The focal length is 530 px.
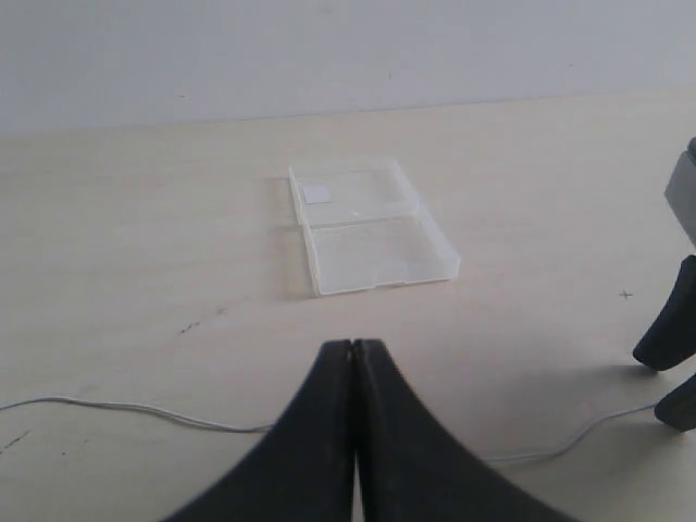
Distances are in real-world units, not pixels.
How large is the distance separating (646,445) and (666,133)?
0.46 metres

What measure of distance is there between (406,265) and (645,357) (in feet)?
0.56

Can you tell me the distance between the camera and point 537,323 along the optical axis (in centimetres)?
37.4

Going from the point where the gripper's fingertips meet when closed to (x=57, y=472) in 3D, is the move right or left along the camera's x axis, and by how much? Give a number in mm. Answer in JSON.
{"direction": "left", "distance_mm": 153}

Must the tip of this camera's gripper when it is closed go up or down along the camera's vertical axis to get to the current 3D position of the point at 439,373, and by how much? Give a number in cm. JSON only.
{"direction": "down", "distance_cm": 5.4}

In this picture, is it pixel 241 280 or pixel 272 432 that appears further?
pixel 241 280

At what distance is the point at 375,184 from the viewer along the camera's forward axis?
1.743 ft

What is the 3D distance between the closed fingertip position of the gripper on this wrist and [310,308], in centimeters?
26.7

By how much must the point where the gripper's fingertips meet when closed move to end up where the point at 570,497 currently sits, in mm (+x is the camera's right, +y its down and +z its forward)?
(112, 100, 154)

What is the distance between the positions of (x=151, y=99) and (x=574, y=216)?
18.72 inches

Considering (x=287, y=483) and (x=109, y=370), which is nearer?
(x=287, y=483)

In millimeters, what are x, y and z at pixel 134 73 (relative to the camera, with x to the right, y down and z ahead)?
(-237, -183, 604)

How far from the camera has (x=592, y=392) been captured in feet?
1.07

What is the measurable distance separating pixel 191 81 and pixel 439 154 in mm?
297

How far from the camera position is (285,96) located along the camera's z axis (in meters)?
0.66

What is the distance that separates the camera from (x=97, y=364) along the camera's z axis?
1.125ft

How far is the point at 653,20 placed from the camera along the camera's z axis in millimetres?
684

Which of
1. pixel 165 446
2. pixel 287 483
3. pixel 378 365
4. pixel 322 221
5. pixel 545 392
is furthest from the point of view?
pixel 322 221

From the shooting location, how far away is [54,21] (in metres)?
0.56

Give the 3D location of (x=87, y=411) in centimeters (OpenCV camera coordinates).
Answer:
(-15.0, 10.2, 31.4)

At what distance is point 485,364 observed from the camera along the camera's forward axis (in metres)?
0.34

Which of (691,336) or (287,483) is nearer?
(287,483)

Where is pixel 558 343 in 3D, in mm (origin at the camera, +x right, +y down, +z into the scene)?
(142, 71, 360)

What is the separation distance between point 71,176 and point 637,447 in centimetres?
53.0

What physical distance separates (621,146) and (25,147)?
0.66 m

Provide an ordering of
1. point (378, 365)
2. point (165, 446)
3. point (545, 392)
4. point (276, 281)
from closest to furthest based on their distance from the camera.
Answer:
point (378, 365), point (165, 446), point (545, 392), point (276, 281)

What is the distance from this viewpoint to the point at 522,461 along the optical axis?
0.29m
